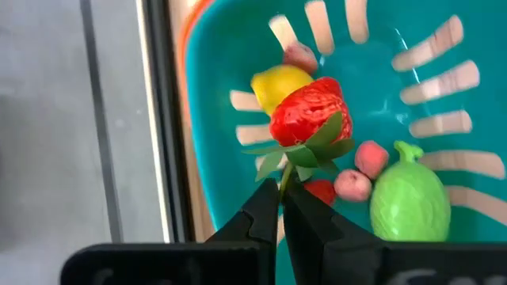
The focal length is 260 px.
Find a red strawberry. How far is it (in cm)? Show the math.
Location: (314, 102)
Endpoints: (272, 116), (346, 106)
Apparent size = √((346 - 272)² + (116 - 106)²) = 75 px
True size ≈ 2.9 cm
Depth = focal length × true size / apparent size = 260 × 2.9 / 75 = 10.1 cm
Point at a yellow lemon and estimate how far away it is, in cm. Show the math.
Location: (283, 78)
Endpoints: (257, 99), (297, 67)
Apparent size = √((297 - 257)² + (99 - 67)²) = 51 px
True size ≈ 3.8 cm
Depth = focal length × true size / apparent size = 260 × 3.8 / 51 = 19.4 cm
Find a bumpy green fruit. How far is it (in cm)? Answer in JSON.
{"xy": [410, 205], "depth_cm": 15.8}
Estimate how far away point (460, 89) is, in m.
0.154
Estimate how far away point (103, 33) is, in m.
1.445
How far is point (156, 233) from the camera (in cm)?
139.9
